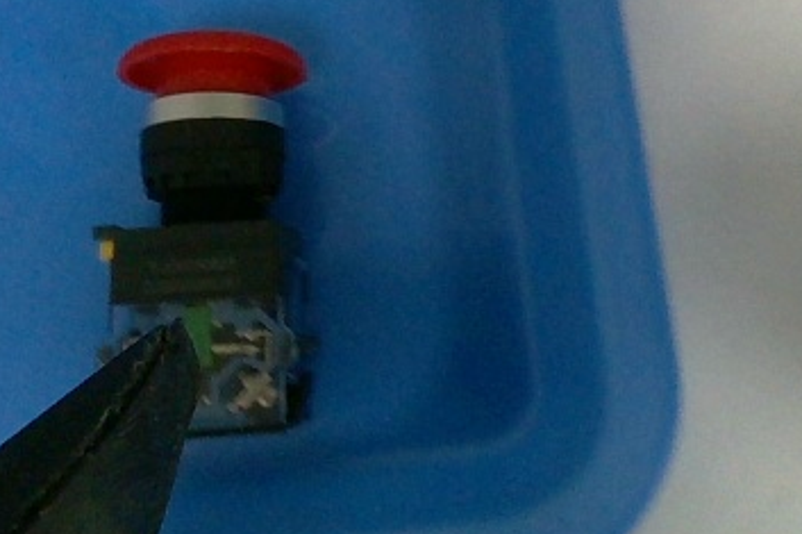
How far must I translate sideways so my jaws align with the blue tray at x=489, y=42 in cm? 0.3 cm to the left.
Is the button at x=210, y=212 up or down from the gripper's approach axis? Down.
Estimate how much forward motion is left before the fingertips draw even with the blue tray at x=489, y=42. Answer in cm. 12.0 cm.
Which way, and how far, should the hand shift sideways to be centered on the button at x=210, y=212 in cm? 5.7 cm to the left.
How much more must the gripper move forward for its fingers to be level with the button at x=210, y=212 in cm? 6.6 cm.
